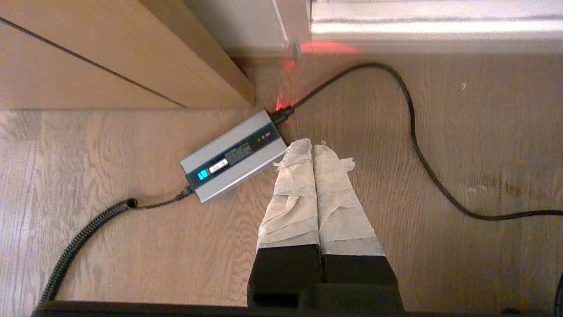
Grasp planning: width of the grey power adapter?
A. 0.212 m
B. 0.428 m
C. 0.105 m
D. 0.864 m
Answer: C. 0.105 m
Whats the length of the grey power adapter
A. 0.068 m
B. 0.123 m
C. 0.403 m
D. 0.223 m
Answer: D. 0.223 m
